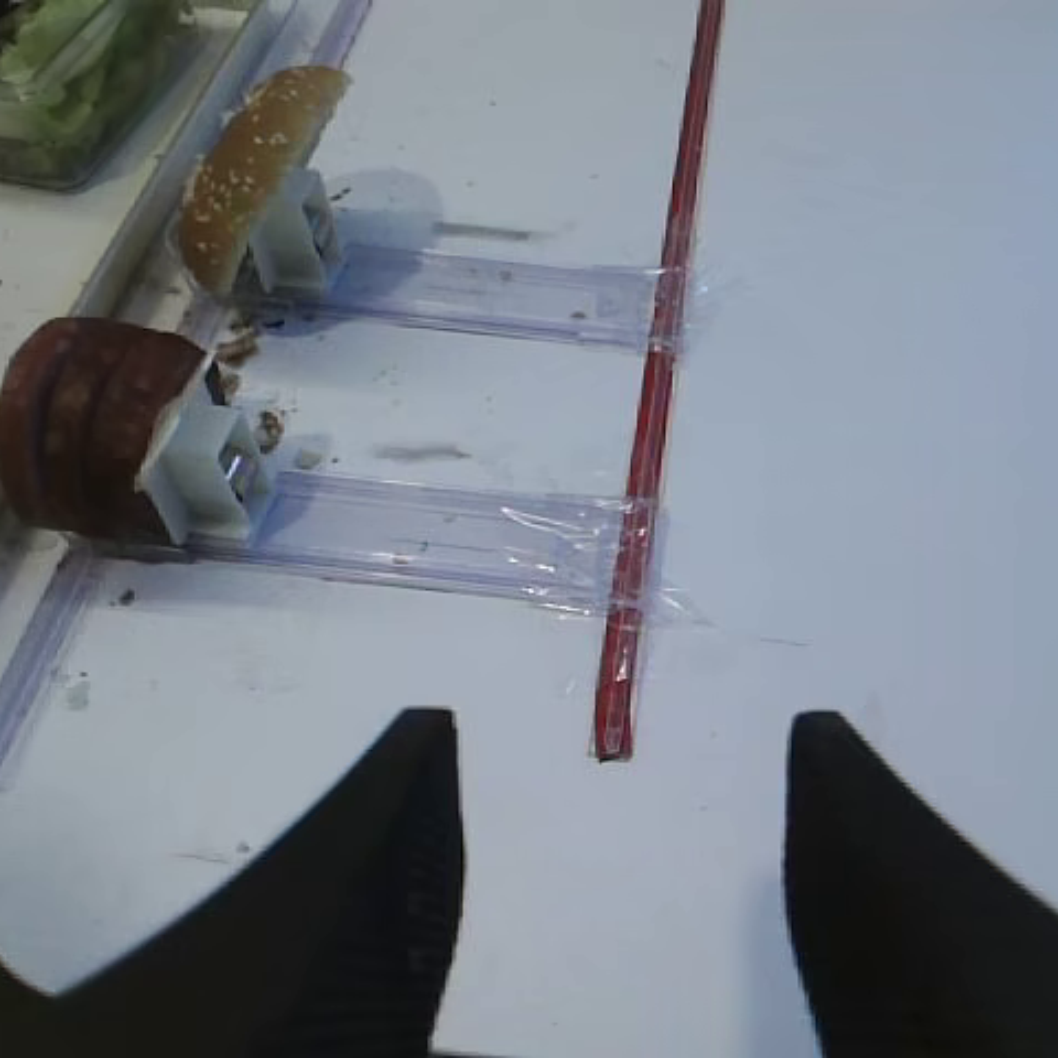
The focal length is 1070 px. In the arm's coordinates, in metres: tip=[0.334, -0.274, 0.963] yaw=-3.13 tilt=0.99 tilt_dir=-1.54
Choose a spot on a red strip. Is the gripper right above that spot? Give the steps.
Red strip: at (651, 430)
Where the gripper would land: (633, 1041)
Offset right in the picture ≈ 0.007 m
Offset up in the picture ≈ 0.187 m
Picture right, in the arm's axes = (cos(yaw), sin(yaw)) = (cos(-3.13), sin(-3.13)) = (-1.000, -0.012)
Picture up, in the arm's axes = (-sin(yaw), cos(yaw)) = (0.012, -1.000)
Move = offset right × picture right + offset up × picture up = 0.007 × (-1.000, -0.012) + 0.187 × (0.012, -1.000) = (-0.005, -0.187) m
Goal = tip + move = (0.334, -0.274) + (-0.005, -0.187) = (0.329, -0.461) m
Distance to move = √((-0.005)² + (-0.187)²) = 0.187 m
Lined up (within 0.02 m)? 0.187 ≥ 0.02, so no
